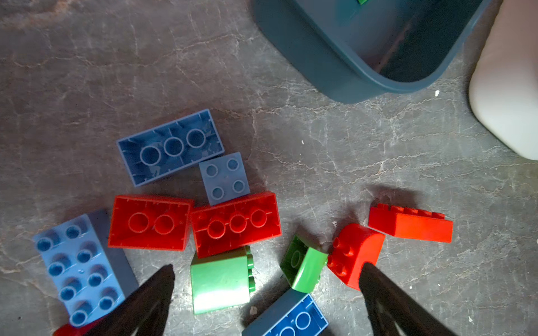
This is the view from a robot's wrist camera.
Query: Seen from the camera, does reaching the upturned blue brick @ (170, 147) from its left put the hand between the dark blue brick @ (290, 317) and the upturned blue brick @ (170, 147)?
Result: No.
Query: In pixel coordinates with the origin at the top-left and y increasing downward, which has the smaller y value: the tipped green brick @ (304, 266) or the upturned blue brick @ (170, 147)?
Result: The upturned blue brick.
Query: Of two statements, 'the pale eight-stud brick @ (81, 267) is left of the centre' and 'the pale eight-stud brick @ (81, 267) is right of the centre', which is false, the second or the first?
Result: The second.
Query: Sweeping the rounded red brick @ (356, 250) farther from the pale eight-stud brick @ (81, 267): fingers go on which side of the rounded red brick @ (356, 250), left or right, in the camera view?
Result: Left.
Query: If the long red brick @ (410, 224) and the pale square were packed into a tray keeping their left-to-right order from the photo, which end would the long red brick @ (410, 224) go in, right or left?
Result: Right.
Query: Sorting the pale square and the pale eight-stud brick @ (81, 267) by pixel row counted from the top, smallest first, which ends up first in the list: the pale square or the pale eight-stud brick @ (81, 267)?
Result: The pale square.
